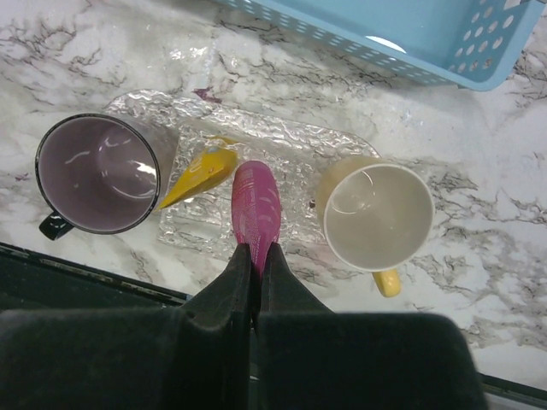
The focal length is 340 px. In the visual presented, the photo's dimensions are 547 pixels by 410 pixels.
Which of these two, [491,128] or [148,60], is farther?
[491,128]

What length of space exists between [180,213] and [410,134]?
0.243 metres

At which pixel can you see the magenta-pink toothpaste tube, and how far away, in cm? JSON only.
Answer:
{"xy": [255, 209], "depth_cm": 15.8}

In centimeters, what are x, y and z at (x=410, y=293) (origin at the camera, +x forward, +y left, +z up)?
(37.5, -15.1, -9.7)

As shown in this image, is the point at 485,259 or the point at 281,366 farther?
the point at 485,259

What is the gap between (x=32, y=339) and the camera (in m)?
0.033

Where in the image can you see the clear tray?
(281, 142)

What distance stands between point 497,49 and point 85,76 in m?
0.341

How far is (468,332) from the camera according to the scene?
1.282 ft

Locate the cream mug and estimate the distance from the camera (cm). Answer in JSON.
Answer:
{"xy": [375, 215], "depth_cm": 31.6}

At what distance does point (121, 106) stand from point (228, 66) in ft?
0.352

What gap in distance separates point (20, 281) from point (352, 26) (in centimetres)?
42.8

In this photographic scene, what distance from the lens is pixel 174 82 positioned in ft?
1.013

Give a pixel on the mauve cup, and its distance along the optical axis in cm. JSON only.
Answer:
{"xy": [98, 175], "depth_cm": 31.0}

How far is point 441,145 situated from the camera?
1.085 ft

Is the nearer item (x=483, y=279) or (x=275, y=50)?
(x=275, y=50)

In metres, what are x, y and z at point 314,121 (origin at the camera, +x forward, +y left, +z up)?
(0.322, -0.036, 0.082)

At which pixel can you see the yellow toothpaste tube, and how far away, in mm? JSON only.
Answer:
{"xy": [198, 175], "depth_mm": 202}

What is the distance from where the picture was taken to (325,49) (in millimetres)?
305

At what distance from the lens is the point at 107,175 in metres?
0.317

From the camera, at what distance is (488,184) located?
0.343m

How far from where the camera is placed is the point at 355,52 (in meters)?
0.281
